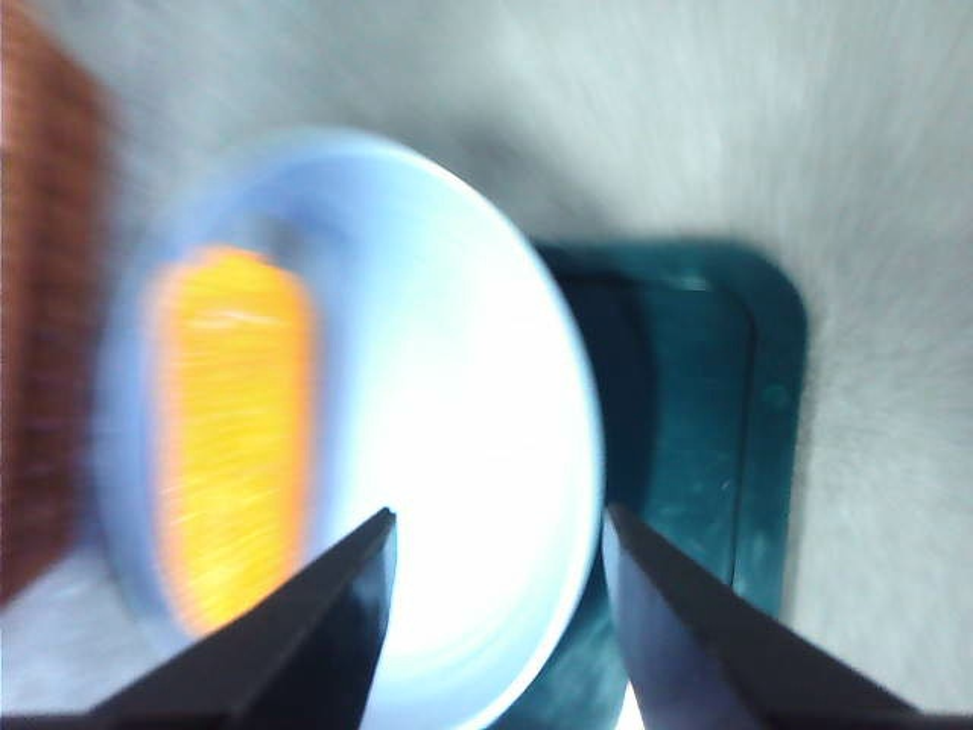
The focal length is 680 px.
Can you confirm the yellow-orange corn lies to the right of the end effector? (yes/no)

No.

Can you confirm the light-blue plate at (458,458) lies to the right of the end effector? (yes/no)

No.

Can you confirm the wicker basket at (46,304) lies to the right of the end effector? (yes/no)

No.

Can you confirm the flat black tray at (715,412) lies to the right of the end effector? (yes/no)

Yes.

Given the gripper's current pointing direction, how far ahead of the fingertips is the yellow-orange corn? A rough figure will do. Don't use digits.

Nine centimetres.

